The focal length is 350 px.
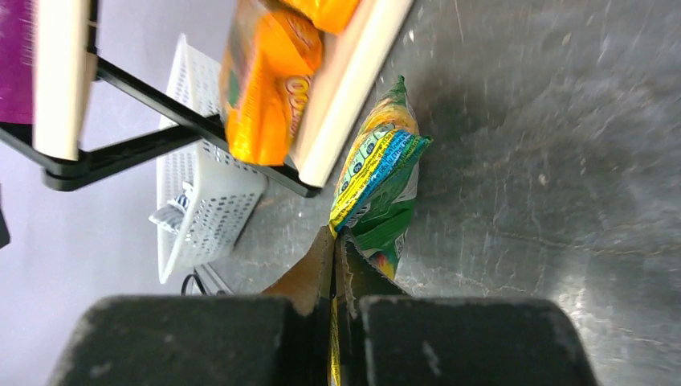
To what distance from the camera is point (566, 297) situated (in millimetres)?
171

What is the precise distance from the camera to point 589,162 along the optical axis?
0.168 meters

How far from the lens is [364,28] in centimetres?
28.2

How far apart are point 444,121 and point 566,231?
0.349 feet

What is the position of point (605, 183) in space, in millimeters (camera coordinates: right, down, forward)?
(125, -5, 161)

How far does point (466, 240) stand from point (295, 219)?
0.756ft

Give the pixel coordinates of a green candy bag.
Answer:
(385, 185)

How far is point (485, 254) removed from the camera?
209 millimetres

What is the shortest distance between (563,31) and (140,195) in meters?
0.738

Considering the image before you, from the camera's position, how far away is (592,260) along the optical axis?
0.163 meters

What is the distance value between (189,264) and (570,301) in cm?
49.9

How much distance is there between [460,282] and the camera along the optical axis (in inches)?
8.69

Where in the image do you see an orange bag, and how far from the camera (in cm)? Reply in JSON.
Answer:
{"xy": [269, 88], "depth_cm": 32.1}

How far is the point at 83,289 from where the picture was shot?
2.194ft

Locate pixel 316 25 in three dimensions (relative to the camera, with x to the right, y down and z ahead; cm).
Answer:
(-1.9, -14.4, 29.5)

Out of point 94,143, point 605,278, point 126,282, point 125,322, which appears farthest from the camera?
point 126,282

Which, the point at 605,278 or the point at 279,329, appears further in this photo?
the point at 605,278

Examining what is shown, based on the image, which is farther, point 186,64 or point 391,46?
point 186,64

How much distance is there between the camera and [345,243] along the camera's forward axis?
119 mm
